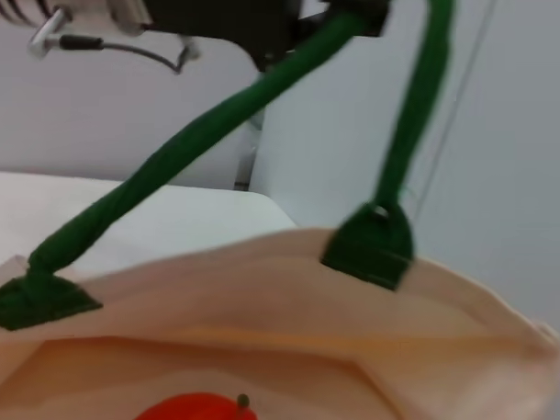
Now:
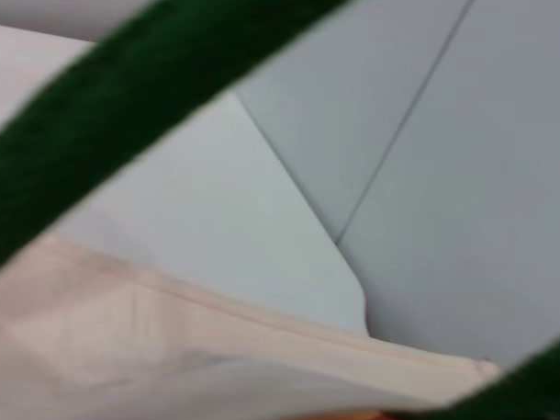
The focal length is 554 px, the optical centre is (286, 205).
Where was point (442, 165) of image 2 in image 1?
[457, 228]
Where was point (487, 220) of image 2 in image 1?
[500, 262]
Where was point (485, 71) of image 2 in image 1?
[473, 149]
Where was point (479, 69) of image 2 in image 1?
[469, 149]
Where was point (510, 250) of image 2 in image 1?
[522, 282]
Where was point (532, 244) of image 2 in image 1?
[537, 272]
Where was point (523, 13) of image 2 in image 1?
[491, 103]
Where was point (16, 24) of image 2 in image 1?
[105, 179]
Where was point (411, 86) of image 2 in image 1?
[422, 173]
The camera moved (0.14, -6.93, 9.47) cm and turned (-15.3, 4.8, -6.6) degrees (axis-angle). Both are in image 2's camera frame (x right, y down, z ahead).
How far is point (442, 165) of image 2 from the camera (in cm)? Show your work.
Same point in image 1: (457, 228)
Lens distortion: small
Corrected for the turn = (457, 228) rotated by (15.3, -4.8, 6.6) degrees = (415, 96)
Shift in y = 96 − 165 = -69 px
Pixels from centre = 96 − 205 = -109 px
Depth = (focal length × move down − pixels from centre × move ahead) / shift = (554 × (-6.93) − (-109) × 9.47) / (-69) = (-3839.22 − (-1032.23)) / (-69) = -2806.99 / (-69) = 40.7 cm
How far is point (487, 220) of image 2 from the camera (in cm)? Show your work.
Same point in image 1: (500, 262)
Lens distortion: small
Corrected for the turn = (500, 262) rotated by (15.3, -4.8, 6.6) degrees = (449, 135)
Shift in y = 135 − 220 = -85 px
Pixels from centre = 135 − 205 = -70 px
Depth = (focal length × move down − pixels from centre × move ahead) / shift = (554 × (-6.93) − (-70) × 9.47) / (-85) = (-3839.22 − (-662.9)) / (-85) = -3176.32 / (-85) = 37.4 cm
